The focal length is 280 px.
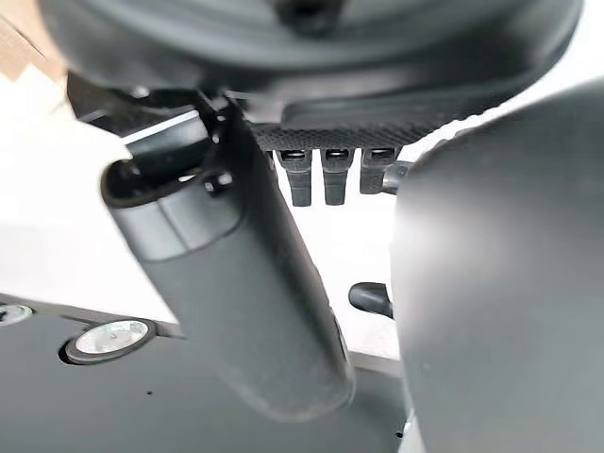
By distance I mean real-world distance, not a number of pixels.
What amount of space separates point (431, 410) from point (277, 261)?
0.053 m

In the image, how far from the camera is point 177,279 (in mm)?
57

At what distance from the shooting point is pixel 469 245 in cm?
6.5

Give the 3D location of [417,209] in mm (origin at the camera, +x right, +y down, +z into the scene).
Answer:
(33, -7, 81)

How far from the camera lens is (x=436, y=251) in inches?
2.78

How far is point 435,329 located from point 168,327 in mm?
805

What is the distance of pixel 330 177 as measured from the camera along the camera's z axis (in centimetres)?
16.4

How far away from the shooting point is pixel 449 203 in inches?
2.84

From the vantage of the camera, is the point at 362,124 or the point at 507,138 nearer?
the point at 362,124

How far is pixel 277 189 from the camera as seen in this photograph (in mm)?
65

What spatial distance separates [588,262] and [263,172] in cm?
6.4

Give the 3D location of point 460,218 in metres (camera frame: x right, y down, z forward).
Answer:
(0.038, -0.004, 0.069)

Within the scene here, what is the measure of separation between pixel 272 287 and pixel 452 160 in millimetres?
58

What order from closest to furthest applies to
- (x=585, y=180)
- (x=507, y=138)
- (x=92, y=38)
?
1. (x=92, y=38)
2. (x=585, y=180)
3. (x=507, y=138)

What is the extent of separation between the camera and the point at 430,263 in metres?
0.071

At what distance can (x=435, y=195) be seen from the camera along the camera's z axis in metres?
0.077

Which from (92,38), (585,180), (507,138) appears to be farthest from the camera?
(507,138)

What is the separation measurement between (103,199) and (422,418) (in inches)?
3.45

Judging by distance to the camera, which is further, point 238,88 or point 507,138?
point 507,138

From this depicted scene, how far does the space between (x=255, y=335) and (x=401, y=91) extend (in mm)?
60

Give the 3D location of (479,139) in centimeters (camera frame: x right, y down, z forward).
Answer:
(6.3, -3.3, 10.2)

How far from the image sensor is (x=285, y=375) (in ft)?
0.240

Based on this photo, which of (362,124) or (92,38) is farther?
(362,124)
